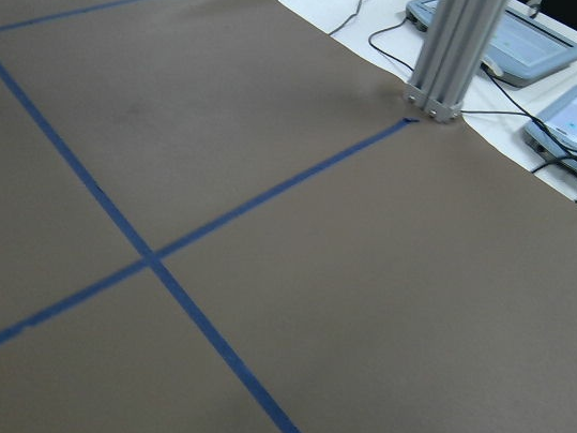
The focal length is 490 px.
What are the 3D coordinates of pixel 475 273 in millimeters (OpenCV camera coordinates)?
(169, 52, 446)

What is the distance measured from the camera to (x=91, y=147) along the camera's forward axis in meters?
0.49

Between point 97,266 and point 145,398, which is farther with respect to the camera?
point 97,266

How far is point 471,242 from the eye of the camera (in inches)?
18.52

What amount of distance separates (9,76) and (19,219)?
8.48 inches

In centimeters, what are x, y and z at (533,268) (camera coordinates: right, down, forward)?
(22.9, 4.9, 46.0)

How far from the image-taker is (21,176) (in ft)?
1.48

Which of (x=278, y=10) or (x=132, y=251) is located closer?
(x=132, y=251)

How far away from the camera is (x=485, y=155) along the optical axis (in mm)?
563

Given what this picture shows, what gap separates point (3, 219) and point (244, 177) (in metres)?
0.21

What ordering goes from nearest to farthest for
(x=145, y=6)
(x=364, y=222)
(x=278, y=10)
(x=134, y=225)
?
(x=134, y=225) < (x=364, y=222) < (x=145, y=6) < (x=278, y=10)

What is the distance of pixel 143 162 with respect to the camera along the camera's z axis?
0.48 meters

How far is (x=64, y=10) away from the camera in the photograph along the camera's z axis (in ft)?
2.14

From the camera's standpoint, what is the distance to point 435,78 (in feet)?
1.86

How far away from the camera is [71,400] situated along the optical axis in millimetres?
327

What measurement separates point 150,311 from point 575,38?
106.0 centimetres

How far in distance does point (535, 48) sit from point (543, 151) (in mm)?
288

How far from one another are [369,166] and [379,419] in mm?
265

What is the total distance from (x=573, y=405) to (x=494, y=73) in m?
0.67

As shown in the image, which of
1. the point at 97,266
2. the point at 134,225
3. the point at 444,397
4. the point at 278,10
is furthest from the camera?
the point at 278,10

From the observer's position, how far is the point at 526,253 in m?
0.47

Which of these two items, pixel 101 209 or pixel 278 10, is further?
pixel 278 10

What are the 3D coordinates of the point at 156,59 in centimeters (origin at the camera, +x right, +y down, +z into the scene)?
(-16.0, -19.1, 60.5)
